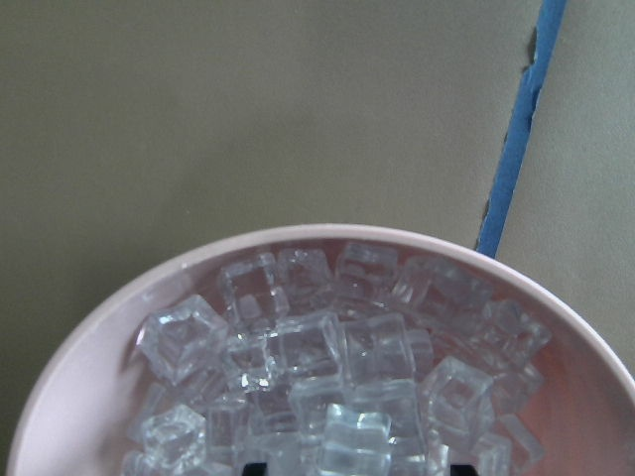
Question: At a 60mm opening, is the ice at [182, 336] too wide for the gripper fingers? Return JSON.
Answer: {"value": false}

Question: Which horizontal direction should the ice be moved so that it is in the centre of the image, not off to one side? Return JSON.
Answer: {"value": "right"}

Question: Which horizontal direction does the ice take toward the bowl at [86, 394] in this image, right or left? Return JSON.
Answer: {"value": "left"}

